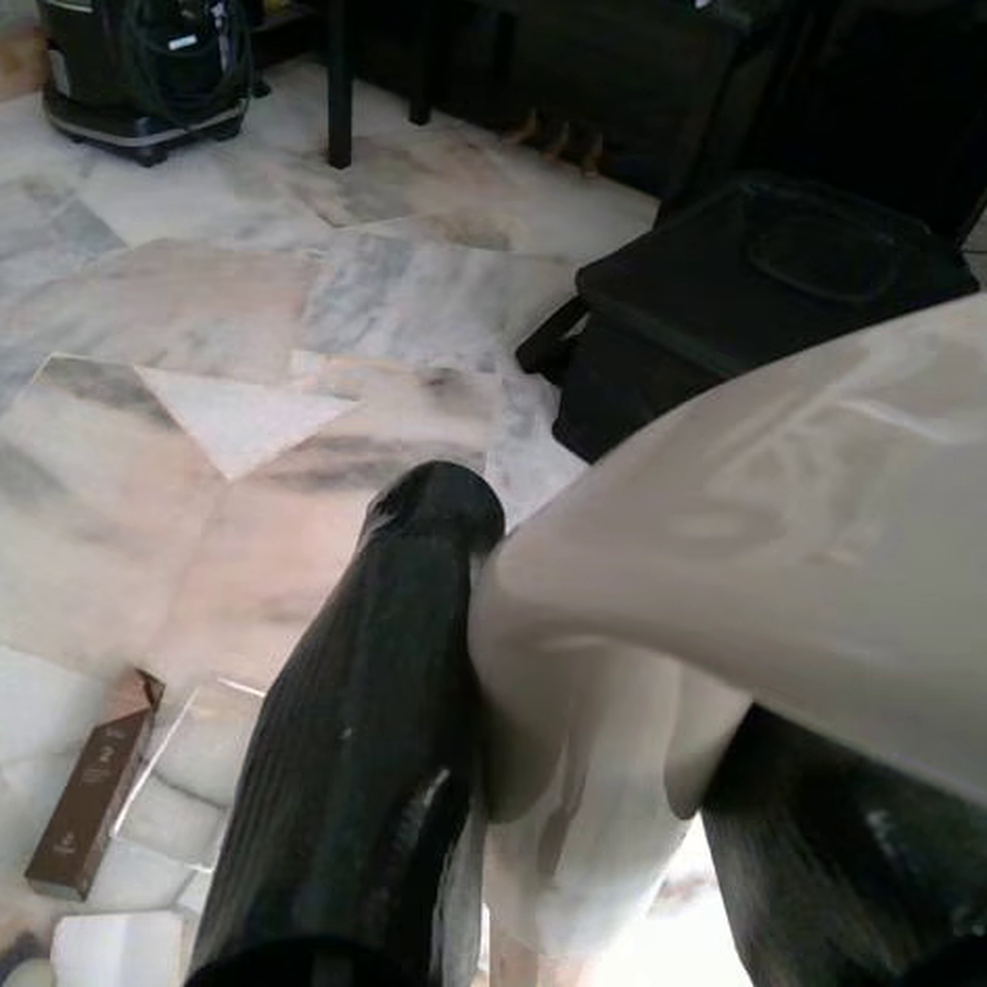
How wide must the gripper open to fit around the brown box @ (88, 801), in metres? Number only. 0.054
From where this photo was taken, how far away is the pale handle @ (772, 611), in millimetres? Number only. 81
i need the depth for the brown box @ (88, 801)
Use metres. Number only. 0.730
